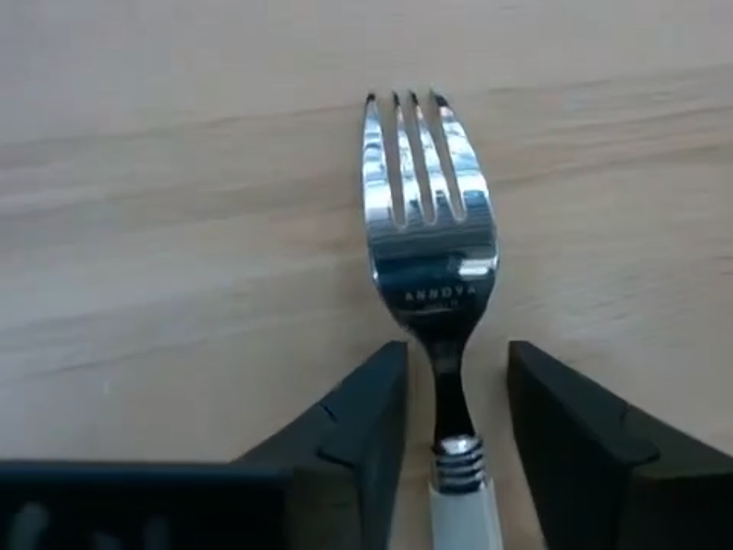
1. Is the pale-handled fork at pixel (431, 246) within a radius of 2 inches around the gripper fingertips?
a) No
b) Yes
b) Yes
